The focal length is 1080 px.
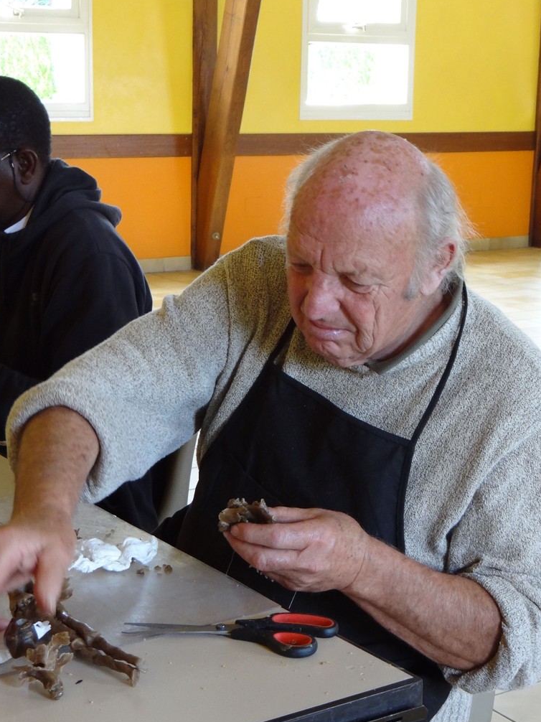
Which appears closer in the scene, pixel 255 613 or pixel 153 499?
pixel 255 613

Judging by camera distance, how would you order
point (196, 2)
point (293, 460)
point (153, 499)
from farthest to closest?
point (196, 2), point (153, 499), point (293, 460)

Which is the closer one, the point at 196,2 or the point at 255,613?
the point at 255,613

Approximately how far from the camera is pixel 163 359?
1764 millimetres

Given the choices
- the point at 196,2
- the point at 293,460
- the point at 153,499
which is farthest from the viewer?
the point at 196,2

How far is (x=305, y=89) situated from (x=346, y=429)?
7908 mm

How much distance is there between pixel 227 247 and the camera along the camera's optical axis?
909 cm

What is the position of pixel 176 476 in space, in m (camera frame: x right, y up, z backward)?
(-0.20, -0.24, -2.24)

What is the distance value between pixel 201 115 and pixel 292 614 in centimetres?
764

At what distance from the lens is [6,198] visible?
8.44 feet

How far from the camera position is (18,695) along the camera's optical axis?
114 centimetres

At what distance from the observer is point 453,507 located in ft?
4.92

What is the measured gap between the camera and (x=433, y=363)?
5.25ft

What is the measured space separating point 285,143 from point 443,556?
795 cm

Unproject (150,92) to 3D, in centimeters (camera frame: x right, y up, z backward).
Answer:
(-94, 211, -843)

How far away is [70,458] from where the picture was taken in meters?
1.54

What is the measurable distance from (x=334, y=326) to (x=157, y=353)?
0.35 metres

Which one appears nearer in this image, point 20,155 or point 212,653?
point 212,653

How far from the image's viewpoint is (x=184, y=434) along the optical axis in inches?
73.6

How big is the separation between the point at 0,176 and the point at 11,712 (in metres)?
1.69

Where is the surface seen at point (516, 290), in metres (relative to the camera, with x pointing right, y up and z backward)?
(1.96, 0.56, -8.54)

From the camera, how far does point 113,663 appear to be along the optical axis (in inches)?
47.0

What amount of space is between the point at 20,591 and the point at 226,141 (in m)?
7.36
